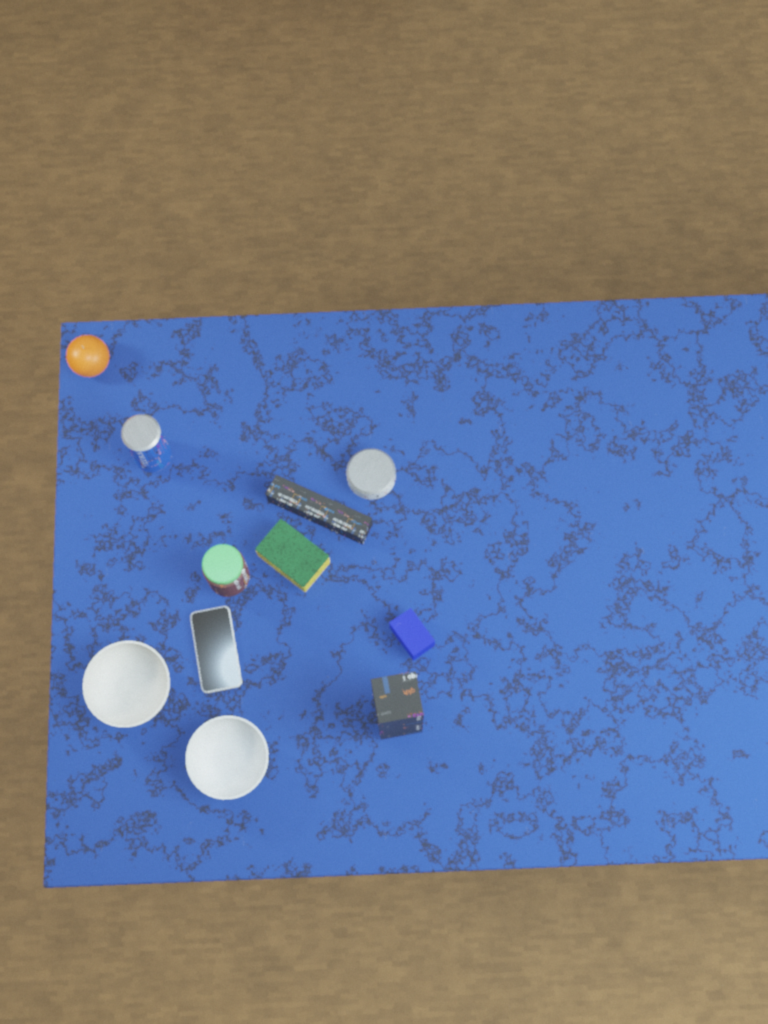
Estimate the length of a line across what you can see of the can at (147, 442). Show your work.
Real size ~ 6.2 cm
Opposite edges: (130, 451), (163, 435)
Size in the image = sqrt((163 - 130)**2 + (451 - 435)**2) = 37 px
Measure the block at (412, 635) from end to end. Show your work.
Real size ~ 7.3 cm
Opposite edges: (398, 616), (424, 651)
Size in the image = sqrt((424 - 398)**2 + (651 - 616)**2) = 44 px
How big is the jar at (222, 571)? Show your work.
Real size ~ 7.0 cm
Opposite edges: (206, 580), (244, 561)
Size in the image = sqrt((244 - 206)**2 + (580 - 561)**2) = 42 px
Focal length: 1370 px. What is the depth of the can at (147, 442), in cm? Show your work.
Depth = focal length * real size / size in the image = 1370 * 6.2 / 37 = 229.6 cm
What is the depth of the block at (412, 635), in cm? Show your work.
Depth = focal length * real size / size in the image = 1370 * 7.3 / 44 = 227.3 cm
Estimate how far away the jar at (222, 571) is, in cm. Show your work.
Depth = focal length * real size / size in the image = 1370 * 7.0 / 42 = 228.3 cm
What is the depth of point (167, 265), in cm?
338.5
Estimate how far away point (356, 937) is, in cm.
292.1
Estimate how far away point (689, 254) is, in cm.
337.3
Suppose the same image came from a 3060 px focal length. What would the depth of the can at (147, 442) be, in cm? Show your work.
Depth = focal length * real size / size in the image = 3060 * 6.2 / 37 = 512.8 cm
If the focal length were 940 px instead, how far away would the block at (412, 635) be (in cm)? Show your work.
Depth = focal length * real size / size in the image = 940 * 7.3 / 44 = 156.0 cm
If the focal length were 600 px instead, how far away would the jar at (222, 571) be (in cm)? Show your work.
Depth = focal length * real size / size in the image = 600 * 7.0 / 42 = 100.0 cm
